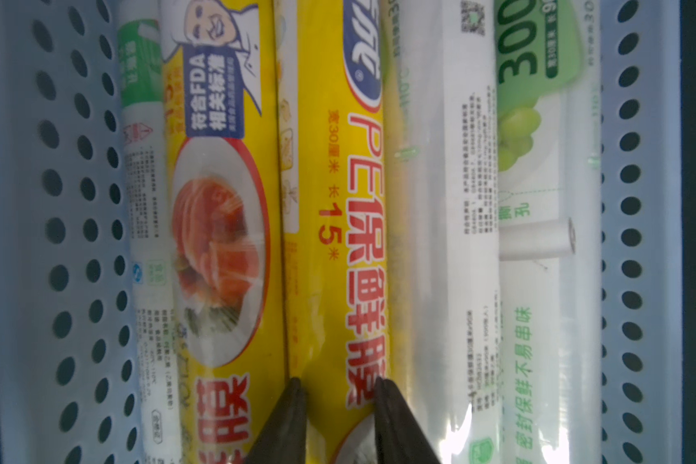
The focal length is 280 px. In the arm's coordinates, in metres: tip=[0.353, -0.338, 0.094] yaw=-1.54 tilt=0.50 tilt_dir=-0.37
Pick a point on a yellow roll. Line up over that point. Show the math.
Yellow roll: at (333, 256)
Going straight down, the gripper lands at: (343, 396)
Offset right in the image ~ -0.006 m
Offset up in the image ~ 0.045 m
Image right, in the arm's axes = (cos(yaw), sin(yaw)) = (cos(-1.54), sin(-1.54)) = (0.031, -1.000)
Image up, in the arm's axes = (-sin(yaw), cos(yaw)) = (1.000, 0.031)
Move = offset right * image right + offset up * image up = -0.006 * (0.031, -1.000) + 0.045 * (1.000, 0.031) = (0.045, 0.007) m
Target = tip + move = (0.353, -0.338) + (0.045, 0.007) = (0.398, -0.331) m
Distance to move = sqrt(0.045**2 + 0.007**2) = 0.046 m
Lined up before moving (within 0.02 m)? 0.046 >= 0.02, so no
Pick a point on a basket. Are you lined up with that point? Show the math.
Basket: at (58, 256)
Going straight down, the gripper lands at: (343, 396)
Offset right in the image ~ -0.095 m
Offset up in the image ~ 0.045 m
Image right, in the arm's axes = (cos(yaw), sin(yaw)) = (cos(-1.54), sin(-1.54)) = (0.031, -1.000)
Image up, in the arm's axes = (-sin(yaw), cos(yaw)) = (1.000, 0.031)
Move = offset right * image right + offset up * image up = -0.095 * (0.031, -1.000) + 0.045 * (1.000, 0.031) = (0.042, 0.096) m
Target = tip + move = (0.353, -0.338) + (0.042, 0.096) = (0.395, -0.242) m
Distance to move = sqrt(0.042**2 + 0.096**2) = 0.105 m
Lined up (within 0.02 m)? 0.105 >= 0.02, so no
